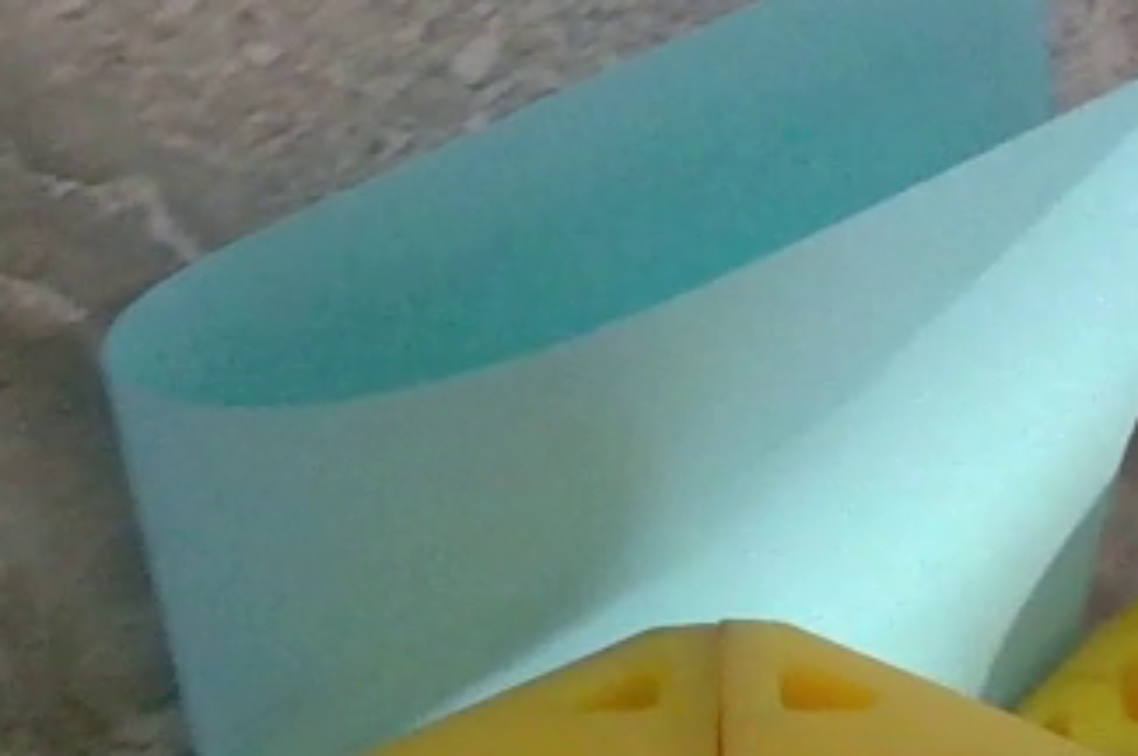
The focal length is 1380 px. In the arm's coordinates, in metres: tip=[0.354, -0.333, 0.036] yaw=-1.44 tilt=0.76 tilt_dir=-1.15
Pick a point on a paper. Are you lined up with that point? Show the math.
Paper: at (779, 323)
Spot straight below the gripper: (545, 592)
Gap right in the image ≈ 0.025 m
Gap up in the image ≈ 0.016 m
Image right, in the arm's axes = (cos(yaw), sin(yaw)) = (cos(-1.44), sin(-1.44)) = (0.130, -0.991)
Image up, in the arm's axes = (-sin(yaw), cos(yaw)) = (0.991, 0.130)
Move = gap right × image right + gap up × image up = 0.025 × (0.130, -0.991) + 0.016 × (0.991, 0.130) = (0.019, -0.023) m
Target = tip + move = (0.354, -0.333) + (0.019, -0.023) = (0.373, -0.356) m
Length of the move = √(0.019² + (-0.023)²) = 0.030 m
Lined up (within 0.02 m)? 0.030 ≥ 0.02, so no
